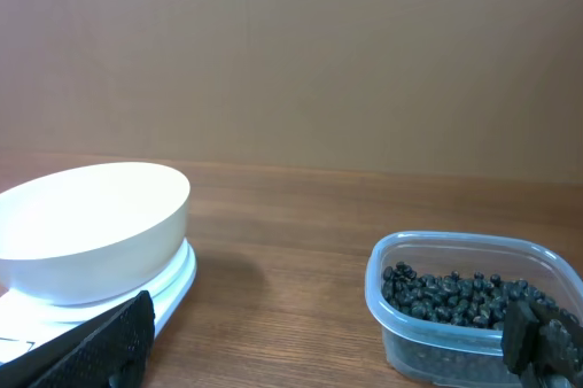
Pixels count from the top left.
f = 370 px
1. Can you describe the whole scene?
A white bowl sits on a white base that looks like a kitchen scale at the left of a wooden table, and a clear plastic container partly filled with small dark beans is at the right. Two dark gripper fingers show at the lower edges of the picture. Behind the table is a plain beige wall.
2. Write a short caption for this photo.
A gripper's dark fingers reach into view over a table holding a scale and a tub of beans.
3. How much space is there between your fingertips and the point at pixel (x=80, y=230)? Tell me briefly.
It's 381mm.
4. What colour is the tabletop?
The tabletop is brown.
